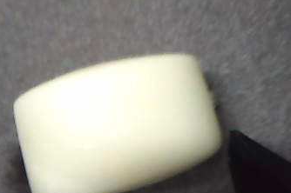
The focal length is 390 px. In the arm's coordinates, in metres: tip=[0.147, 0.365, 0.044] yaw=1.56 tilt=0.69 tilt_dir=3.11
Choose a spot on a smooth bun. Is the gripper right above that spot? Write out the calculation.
Smooth bun: pixel (116, 124)
Where the gripper would land: (112, 145)
Offset right in the image ≈ 0.000 m
Offset up in the image ≈ 0.004 m
Image right, in the arm's axes = (cos(yaw), sin(yaw)) = (cos(1.56), sin(1.56)) = (0.011, 1.000)
Image up, in the arm's axes = (-sin(yaw), cos(yaw)) = (-1.000, 0.011)
Move = offset right × image right + offset up × image up = 0.000 × (0.011, 1.000) + 0.004 × (-1.000, 0.011) = (-0.004, 0.000) m
Target = tip + move = (0.147, 0.365) + (-0.004, 0.000) = (0.143, 0.365) m
Length of the move = √((-0.004)² + 0.000²) = 0.004 m
Lined up (within 0.02 m)? 0.004 < 0.02, so yes
